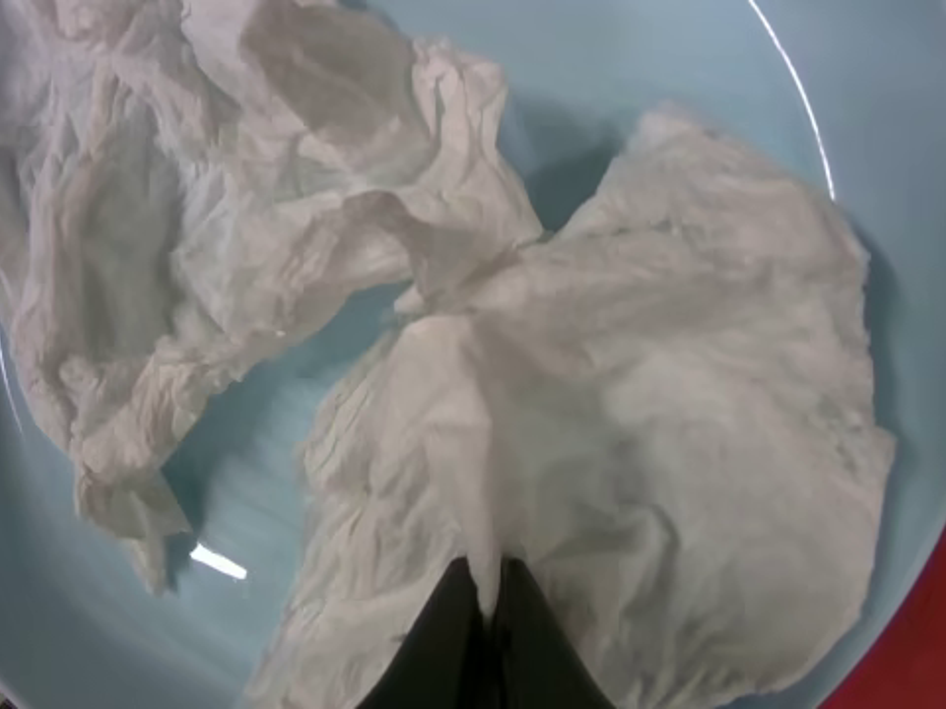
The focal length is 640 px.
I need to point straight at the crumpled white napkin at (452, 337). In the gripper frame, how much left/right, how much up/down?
In the tool frame, pointing the fingers straight at the crumpled white napkin at (452, 337) calls for a shift of 5mm to the left and 33mm up.

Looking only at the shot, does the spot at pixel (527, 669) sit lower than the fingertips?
Yes.

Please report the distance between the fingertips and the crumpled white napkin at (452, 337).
The gap from the gripper tips to the crumpled white napkin at (452, 337) is around 37mm.

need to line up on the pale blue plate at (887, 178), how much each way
Depth aside, aligning with the pale blue plate at (887, 178) needs a move of 62mm to the right and 55mm up.

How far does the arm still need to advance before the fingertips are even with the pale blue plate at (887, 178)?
The forward offset of the pale blue plate at (887, 178) from the gripper's fingertips along the approach axis is 29mm.

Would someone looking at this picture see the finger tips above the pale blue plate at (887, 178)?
No.

